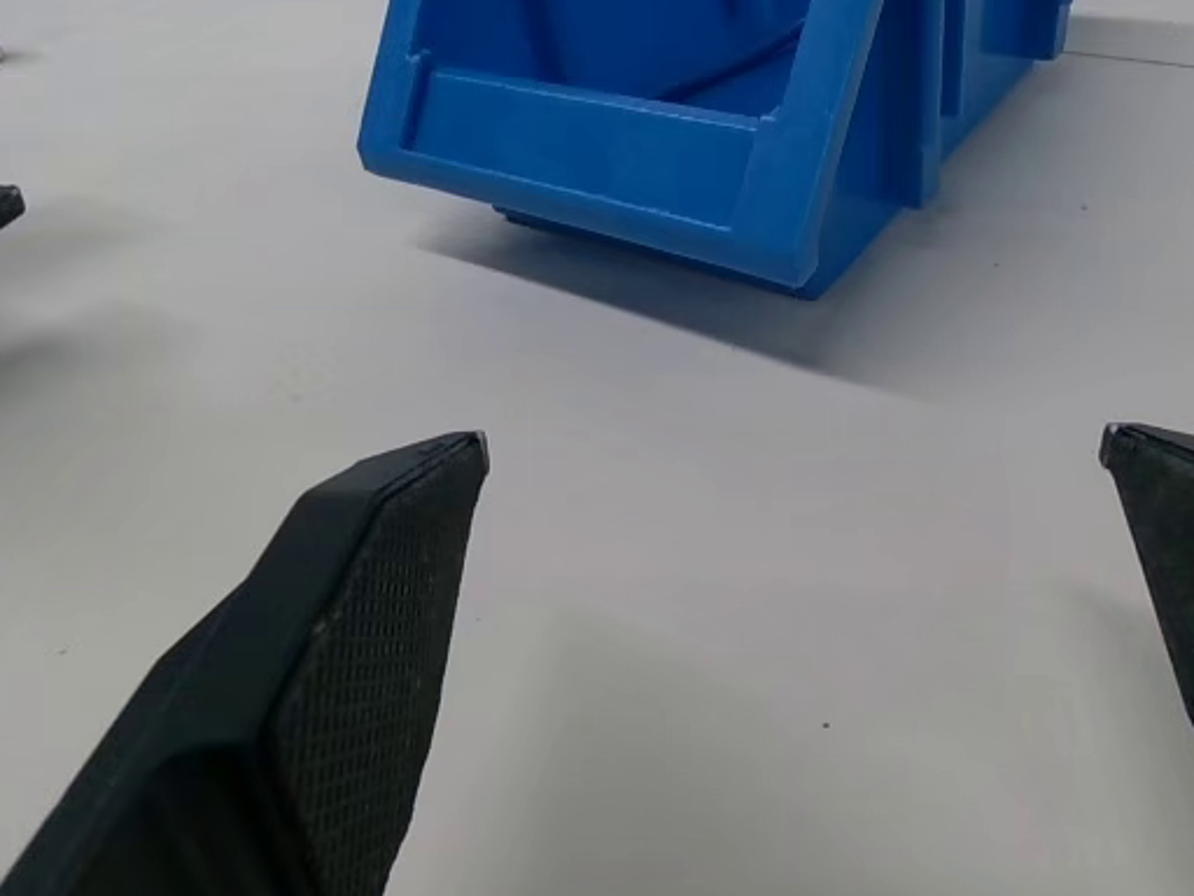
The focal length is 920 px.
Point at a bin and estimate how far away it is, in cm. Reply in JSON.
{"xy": [740, 36], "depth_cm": 29.9}
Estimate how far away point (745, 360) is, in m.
0.192
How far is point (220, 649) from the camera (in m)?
0.061
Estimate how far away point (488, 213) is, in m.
0.253
